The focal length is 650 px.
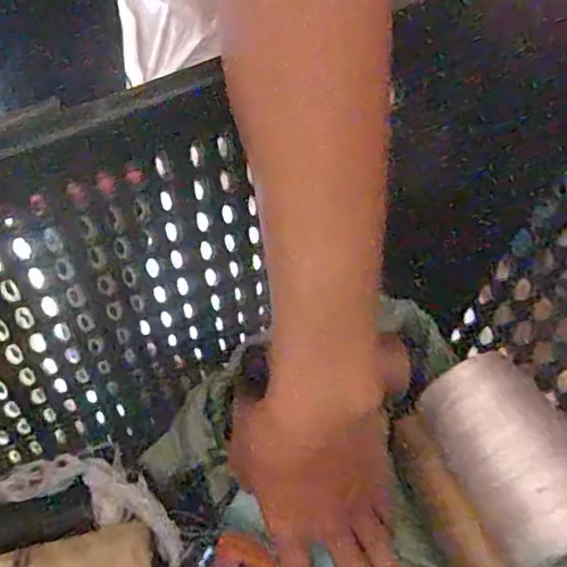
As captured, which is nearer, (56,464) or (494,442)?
(494,442)

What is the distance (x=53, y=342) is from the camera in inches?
15.60

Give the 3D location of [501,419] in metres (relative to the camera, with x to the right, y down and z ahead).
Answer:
(0.120, 0.075, 0.413)

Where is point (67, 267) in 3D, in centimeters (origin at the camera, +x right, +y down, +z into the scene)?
(-12.4, -0.9, 35.4)

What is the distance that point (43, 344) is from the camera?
39.3 centimetres

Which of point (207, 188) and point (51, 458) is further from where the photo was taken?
point (51, 458)

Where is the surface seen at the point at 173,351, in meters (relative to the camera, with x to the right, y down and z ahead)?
(-0.083, 0.048, 0.469)

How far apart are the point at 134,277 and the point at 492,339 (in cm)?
23.7

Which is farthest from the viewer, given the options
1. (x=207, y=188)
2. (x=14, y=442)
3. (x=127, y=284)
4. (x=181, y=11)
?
(x=181, y=11)

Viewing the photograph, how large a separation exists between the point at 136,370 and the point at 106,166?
0.20 metres

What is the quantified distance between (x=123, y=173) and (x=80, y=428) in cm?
23.3

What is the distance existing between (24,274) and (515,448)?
0.954 feet

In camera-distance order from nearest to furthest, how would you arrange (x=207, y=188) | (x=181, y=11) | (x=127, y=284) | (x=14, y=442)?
(x=207, y=188), (x=127, y=284), (x=14, y=442), (x=181, y=11)

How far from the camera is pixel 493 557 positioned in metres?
0.43

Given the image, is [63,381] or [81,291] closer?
[81,291]

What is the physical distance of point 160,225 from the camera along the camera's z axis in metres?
0.36

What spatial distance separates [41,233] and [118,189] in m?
0.05

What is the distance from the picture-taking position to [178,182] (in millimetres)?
339

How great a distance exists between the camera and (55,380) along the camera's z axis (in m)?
0.42

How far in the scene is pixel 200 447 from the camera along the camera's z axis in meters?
0.49

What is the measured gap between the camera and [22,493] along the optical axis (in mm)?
470

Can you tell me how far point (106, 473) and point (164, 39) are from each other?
790 millimetres

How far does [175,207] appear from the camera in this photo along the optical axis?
355 mm
